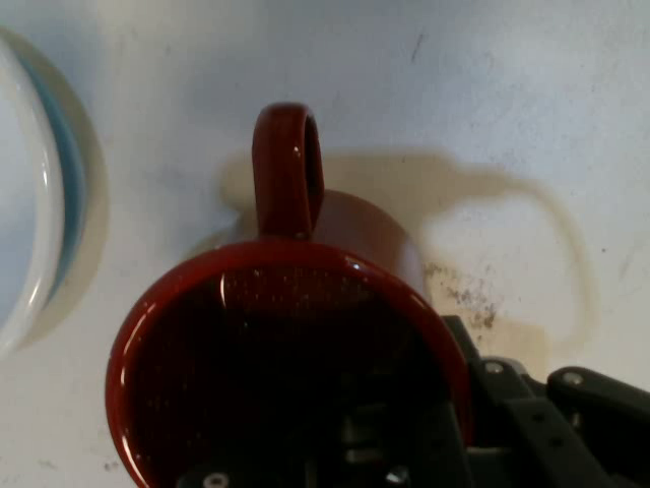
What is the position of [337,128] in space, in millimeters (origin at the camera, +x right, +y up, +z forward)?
(5, 44, 236)

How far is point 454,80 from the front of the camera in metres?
0.229

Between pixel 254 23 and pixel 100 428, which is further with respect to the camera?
pixel 100 428

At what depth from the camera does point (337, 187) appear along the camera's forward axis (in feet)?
0.783

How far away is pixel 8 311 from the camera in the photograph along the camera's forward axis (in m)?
0.246

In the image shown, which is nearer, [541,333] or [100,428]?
[541,333]

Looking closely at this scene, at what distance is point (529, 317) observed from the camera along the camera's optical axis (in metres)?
0.239

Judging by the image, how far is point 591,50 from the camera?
222 millimetres

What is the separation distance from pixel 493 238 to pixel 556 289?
0.031m

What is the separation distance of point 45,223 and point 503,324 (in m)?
0.175

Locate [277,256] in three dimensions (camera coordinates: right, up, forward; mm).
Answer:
(-10, -3, 128)

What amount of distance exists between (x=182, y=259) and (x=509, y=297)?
0.131m

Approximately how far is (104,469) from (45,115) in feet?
0.503

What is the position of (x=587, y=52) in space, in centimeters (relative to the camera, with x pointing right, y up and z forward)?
(9.4, 6.9, 22.2)

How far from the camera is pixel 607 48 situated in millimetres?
221

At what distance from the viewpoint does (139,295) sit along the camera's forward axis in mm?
257

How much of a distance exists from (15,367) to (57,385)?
2.0 cm

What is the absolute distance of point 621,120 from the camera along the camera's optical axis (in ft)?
0.738

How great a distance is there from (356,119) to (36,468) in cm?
20.6

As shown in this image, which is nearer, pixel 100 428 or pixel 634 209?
pixel 634 209

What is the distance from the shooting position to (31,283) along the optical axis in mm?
229
